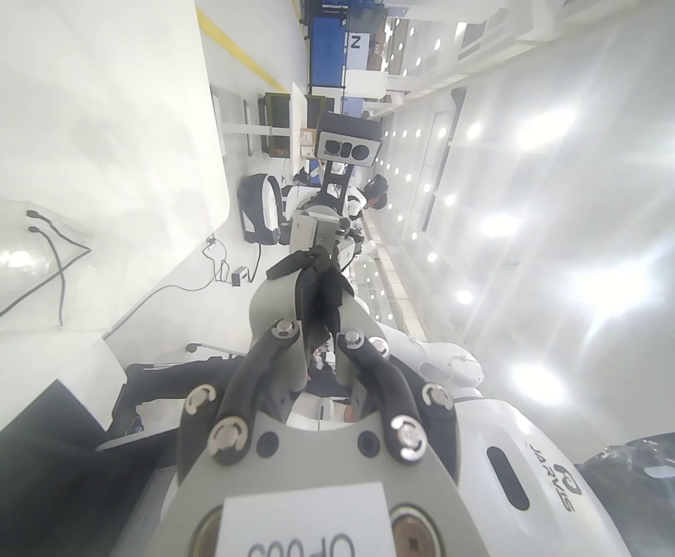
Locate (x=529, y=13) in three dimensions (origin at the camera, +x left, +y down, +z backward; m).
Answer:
(-3.143, -4.034, -3.604)

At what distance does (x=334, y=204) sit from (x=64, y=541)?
74.4 cm

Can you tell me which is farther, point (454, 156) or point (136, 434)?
point (454, 156)

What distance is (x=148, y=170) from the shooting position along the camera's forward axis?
32.7cm

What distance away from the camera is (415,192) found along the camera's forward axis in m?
6.332

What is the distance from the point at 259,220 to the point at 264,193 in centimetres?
25.0

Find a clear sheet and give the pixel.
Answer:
(31, 248)

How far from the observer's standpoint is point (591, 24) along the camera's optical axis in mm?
3156

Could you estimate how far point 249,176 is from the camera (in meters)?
2.528

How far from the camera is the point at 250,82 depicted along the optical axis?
239.3cm

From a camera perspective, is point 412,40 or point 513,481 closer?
point 513,481

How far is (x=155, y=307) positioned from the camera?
4.151 ft

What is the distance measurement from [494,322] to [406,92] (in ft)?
18.428

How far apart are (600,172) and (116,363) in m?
5.040

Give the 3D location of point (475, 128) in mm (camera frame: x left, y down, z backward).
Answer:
(-3055, -2994, -4773)

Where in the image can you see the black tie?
[310,280]

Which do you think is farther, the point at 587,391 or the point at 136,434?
the point at 587,391

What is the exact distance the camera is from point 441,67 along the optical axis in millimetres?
5103

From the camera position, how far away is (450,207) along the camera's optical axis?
5.319 meters
